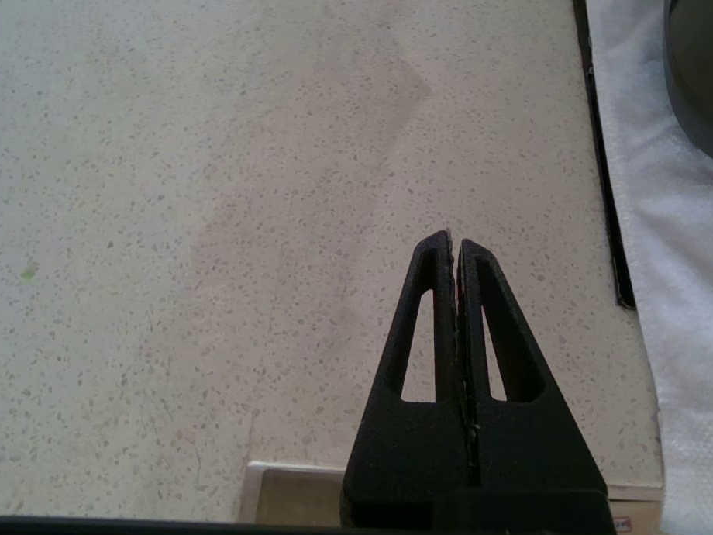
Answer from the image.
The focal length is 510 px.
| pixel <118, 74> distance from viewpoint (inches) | 16.3 |
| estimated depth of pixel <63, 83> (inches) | 16.2 |
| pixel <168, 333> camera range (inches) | 12.2 |
